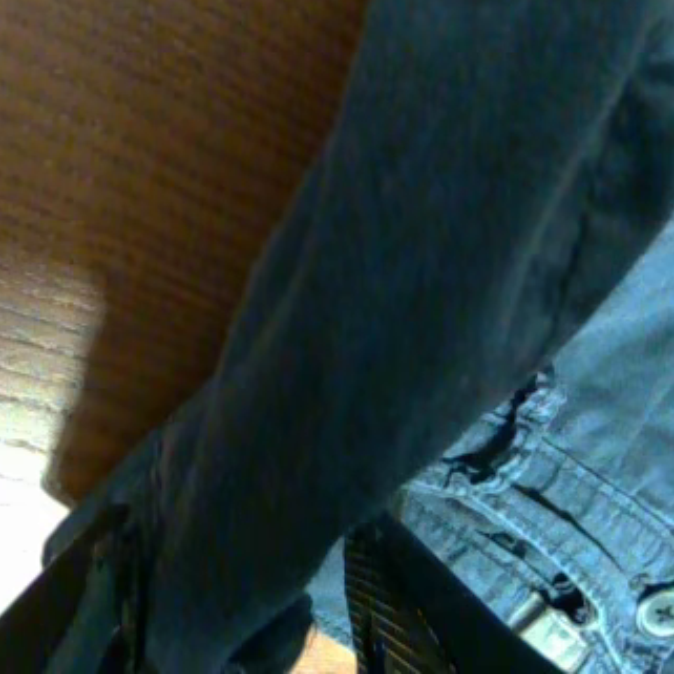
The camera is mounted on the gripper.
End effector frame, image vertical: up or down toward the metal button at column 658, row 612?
Down
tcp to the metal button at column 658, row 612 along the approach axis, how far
1.8 inches
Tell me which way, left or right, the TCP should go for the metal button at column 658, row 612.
Right
